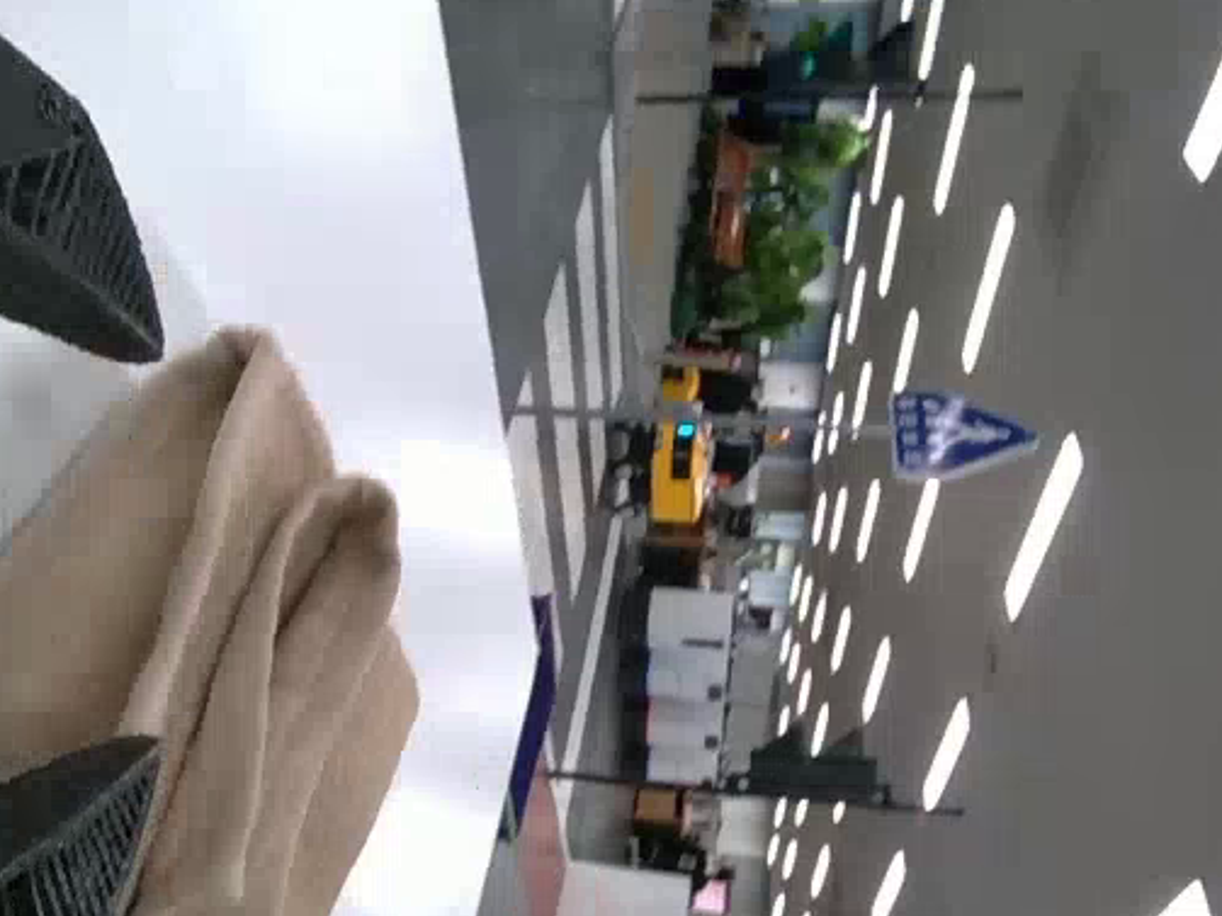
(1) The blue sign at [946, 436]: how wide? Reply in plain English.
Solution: The blue sign at [946, 436] has a width of 0.47 meters.
